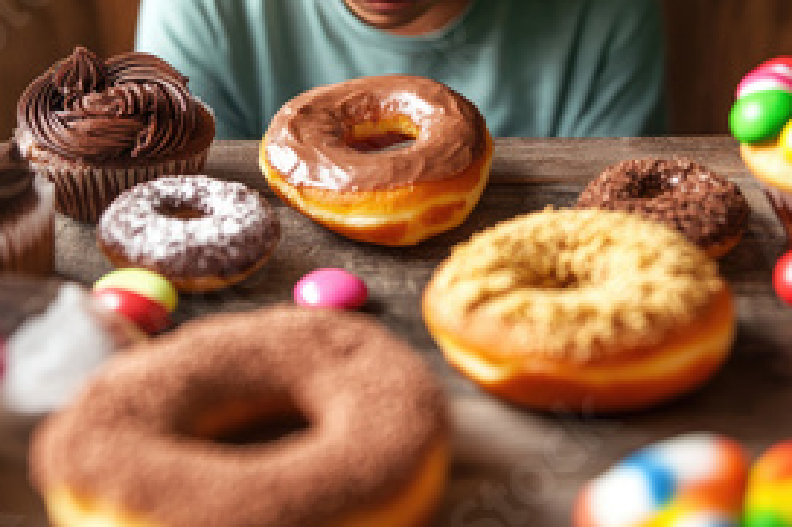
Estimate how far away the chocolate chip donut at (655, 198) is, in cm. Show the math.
Edges: (601, 171), (748, 227)
True size: about 5.5 cm
Size in the image = sqrt((748 - 601)^2 + (227 - 171)^2) = 157 px
Focal length: about 1530 px
Depth = focal length * true size / size in the image = 1530 * 5.5 / 157 = 53.6 cm
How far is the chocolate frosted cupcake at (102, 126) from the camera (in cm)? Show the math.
Edges: (35, 169), (184, 76)
True size: about 6.3 cm
Size in the image = sqrt((184 - 35)^2 + (169 - 76)^2) = 176 px
Depth = focal length * true size / size in the image = 1530 * 6.3 / 176 = 54.8 cm
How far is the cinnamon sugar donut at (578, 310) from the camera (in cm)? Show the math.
Edges: (421, 310), (735, 310)
True size: about 9.3 cm
Size in the image = 735 - 421 = 314 px
Depth = focal length * true size / size in the image = 1530 * 9.3 / 314 = 45.3 cm
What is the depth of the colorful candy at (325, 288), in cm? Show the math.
Edges: (294, 285), (368, 291)
True size: about 2.4 cm
Size in the image = sqrt((368 - 294)^2 + (291 - 285)^2) = 74 px
Depth = focal length * true size / size in the image = 1530 * 2.4 / 74 = 49.6 cm
